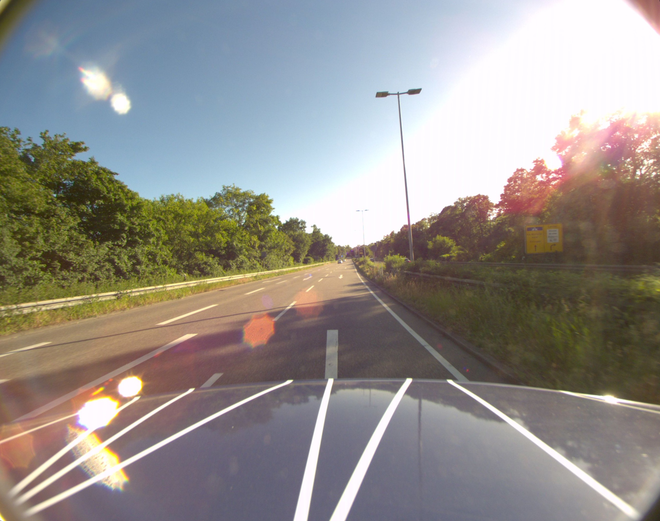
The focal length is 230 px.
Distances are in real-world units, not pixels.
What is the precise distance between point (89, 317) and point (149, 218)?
8.47 meters

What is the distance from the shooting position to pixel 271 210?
40982mm

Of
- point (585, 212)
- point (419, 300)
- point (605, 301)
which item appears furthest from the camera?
point (585, 212)

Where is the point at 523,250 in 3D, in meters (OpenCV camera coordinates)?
(15.26, -1.00, 18.42)

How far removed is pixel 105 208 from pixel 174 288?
21.1 feet

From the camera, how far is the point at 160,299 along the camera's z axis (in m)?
11.3

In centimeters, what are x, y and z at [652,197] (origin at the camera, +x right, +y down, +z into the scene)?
(2690, -552, 1939)

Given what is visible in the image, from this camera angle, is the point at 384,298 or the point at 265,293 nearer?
the point at 384,298

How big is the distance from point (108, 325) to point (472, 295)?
11.2 meters

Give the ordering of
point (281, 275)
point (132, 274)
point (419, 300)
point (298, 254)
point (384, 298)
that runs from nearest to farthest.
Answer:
point (419, 300) → point (384, 298) → point (132, 274) → point (281, 275) → point (298, 254)

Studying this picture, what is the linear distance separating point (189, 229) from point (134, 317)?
16475 mm

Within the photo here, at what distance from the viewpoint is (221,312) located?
8364 millimetres

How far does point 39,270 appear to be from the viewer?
939cm

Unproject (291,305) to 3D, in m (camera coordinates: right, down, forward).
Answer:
(-1.60, 1.68, 9.26)

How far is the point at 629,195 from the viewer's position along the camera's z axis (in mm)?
20682

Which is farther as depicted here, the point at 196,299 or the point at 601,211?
the point at 601,211

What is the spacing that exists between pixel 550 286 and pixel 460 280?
108 inches

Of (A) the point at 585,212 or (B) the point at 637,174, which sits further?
(B) the point at 637,174

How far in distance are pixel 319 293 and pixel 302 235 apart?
50.1 m

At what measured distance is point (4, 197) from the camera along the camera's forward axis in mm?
7804

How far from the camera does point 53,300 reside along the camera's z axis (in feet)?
24.9

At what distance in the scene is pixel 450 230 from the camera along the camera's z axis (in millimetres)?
76873

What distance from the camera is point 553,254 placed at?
18.9m
